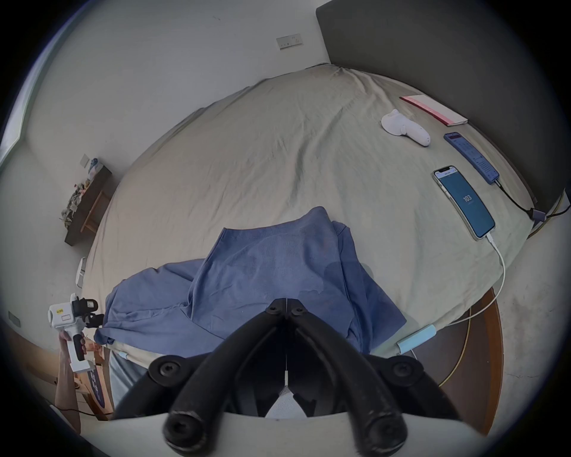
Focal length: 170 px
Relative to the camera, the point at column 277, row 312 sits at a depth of 8.6 cm.
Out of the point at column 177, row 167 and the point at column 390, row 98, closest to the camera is the point at column 390, row 98.
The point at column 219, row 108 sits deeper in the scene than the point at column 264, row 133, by 35.9 cm.
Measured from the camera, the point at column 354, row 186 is 25.4 cm away.
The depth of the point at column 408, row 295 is 15.7 cm.
